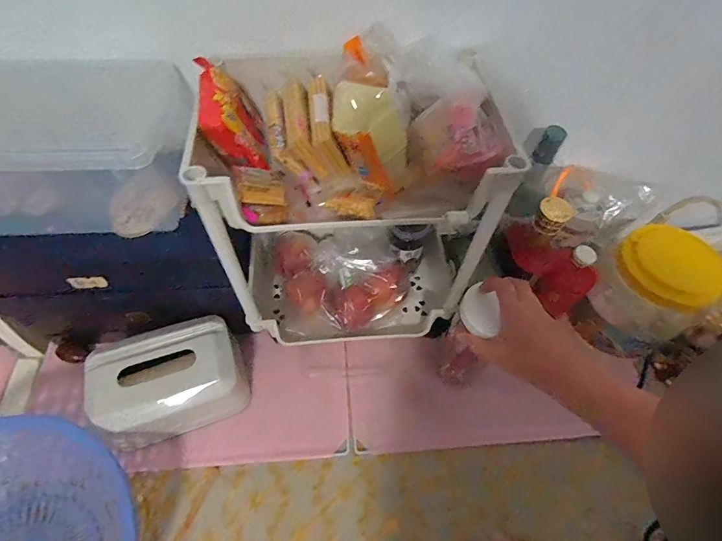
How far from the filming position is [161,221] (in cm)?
43.3

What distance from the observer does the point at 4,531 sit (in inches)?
18.69

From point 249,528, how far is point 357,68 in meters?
0.548

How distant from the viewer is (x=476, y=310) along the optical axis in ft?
1.450

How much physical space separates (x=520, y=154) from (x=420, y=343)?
0.346m

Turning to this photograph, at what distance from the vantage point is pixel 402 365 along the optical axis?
604mm

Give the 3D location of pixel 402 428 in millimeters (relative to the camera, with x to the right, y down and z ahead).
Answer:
(59, 226, 567)

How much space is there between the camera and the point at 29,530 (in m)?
0.475

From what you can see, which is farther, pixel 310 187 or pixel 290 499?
pixel 290 499

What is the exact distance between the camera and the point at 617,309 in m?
0.655

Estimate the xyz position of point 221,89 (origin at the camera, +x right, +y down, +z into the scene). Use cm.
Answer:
(-12.8, -16.6, 36.5)

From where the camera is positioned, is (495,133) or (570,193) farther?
(570,193)

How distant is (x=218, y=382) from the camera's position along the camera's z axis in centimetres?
49.7

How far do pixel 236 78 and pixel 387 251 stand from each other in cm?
29.4

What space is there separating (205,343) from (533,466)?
46.9cm

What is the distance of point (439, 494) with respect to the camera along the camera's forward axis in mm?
528

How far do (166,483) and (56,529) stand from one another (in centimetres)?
12.7

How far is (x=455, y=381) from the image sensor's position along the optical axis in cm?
59.5

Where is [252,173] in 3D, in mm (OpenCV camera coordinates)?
(-96, -86, 352)

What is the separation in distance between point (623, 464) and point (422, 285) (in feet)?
1.164
